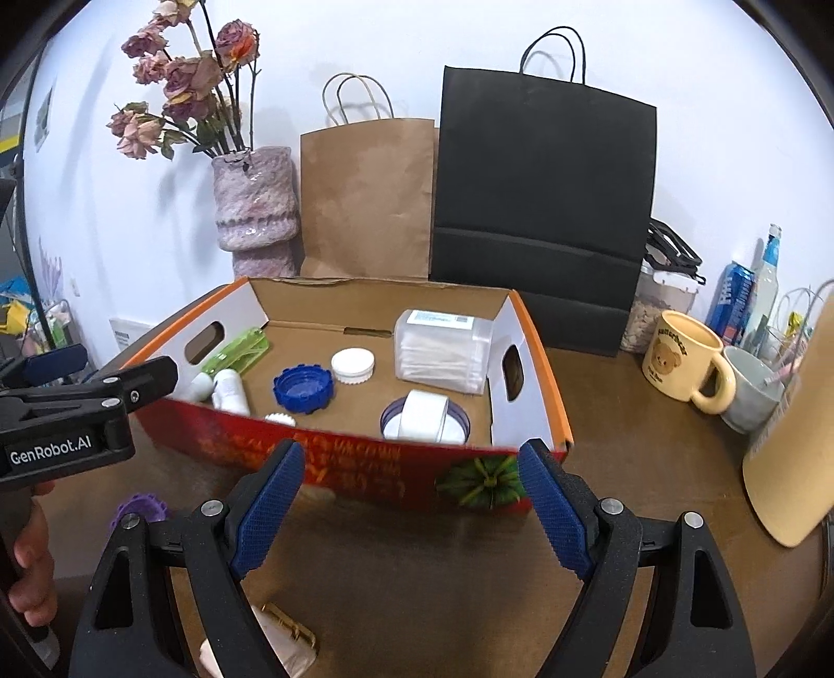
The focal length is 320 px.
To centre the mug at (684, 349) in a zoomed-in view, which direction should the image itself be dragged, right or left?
left
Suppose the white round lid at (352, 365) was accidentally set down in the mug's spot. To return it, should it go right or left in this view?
left
